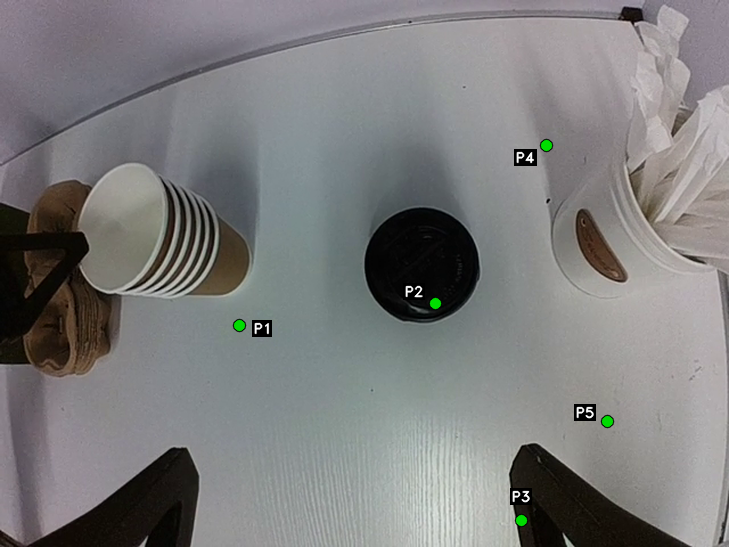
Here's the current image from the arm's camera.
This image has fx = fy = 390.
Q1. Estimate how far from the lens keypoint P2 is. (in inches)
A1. 11.4

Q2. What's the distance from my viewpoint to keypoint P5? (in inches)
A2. 11.1

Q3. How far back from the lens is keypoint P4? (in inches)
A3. 13.2

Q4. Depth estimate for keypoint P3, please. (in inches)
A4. 3.3

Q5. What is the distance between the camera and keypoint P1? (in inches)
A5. 14.4

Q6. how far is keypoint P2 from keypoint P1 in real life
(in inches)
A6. 7.5

